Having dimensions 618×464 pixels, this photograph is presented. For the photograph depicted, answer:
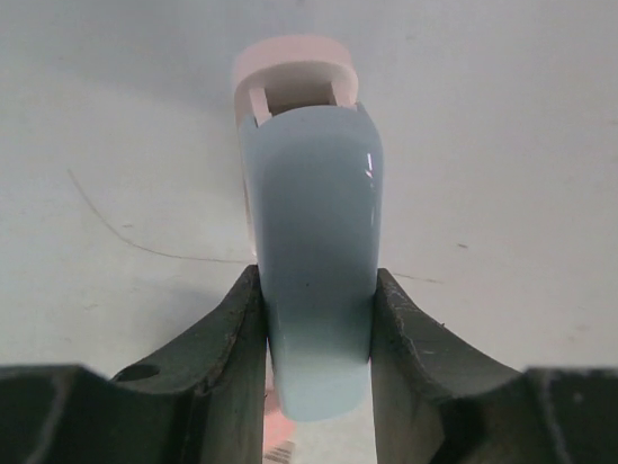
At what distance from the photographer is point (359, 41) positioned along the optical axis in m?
0.18

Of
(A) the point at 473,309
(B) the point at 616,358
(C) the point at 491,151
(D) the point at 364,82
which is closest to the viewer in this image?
(D) the point at 364,82

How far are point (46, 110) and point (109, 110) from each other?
2.1 cm

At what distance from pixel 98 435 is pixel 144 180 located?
0.16 meters

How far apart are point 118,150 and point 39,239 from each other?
47 mm

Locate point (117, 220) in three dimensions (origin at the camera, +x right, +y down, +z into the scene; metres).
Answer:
(-0.075, -0.005, 0.192)

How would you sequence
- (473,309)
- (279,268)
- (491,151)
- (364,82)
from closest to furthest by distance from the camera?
(279,268)
(364,82)
(491,151)
(473,309)

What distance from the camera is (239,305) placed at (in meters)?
0.11

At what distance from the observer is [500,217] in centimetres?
22.6

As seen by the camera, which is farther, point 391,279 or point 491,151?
point 491,151

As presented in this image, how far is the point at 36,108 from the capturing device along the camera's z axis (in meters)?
0.17

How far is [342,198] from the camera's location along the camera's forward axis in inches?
3.90

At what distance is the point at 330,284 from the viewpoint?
11.3cm

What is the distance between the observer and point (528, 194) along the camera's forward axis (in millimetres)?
224

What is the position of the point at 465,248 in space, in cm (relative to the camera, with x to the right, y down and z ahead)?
(7.5, 0.8, 22.9)

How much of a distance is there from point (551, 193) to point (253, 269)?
161 millimetres

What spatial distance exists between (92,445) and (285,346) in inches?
3.30

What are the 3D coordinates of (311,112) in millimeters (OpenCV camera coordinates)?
(1, -23, 93)

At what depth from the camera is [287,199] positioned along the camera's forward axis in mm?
98

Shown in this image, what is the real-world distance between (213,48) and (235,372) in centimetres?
13.1

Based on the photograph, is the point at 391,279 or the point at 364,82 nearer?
the point at 391,279

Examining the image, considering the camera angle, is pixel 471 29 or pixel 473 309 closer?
pixel 471 29

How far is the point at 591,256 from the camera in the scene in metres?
0.25
